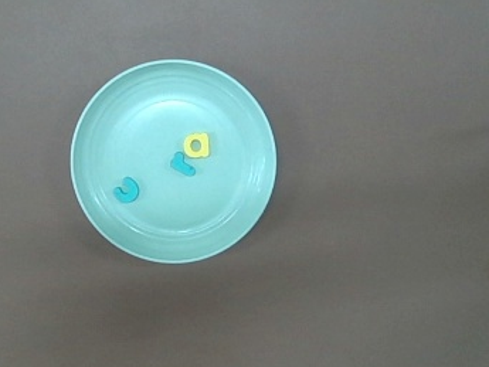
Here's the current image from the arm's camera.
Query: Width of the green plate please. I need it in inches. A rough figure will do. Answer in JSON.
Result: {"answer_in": 8}
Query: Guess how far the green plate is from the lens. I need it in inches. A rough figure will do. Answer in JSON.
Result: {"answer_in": 22}
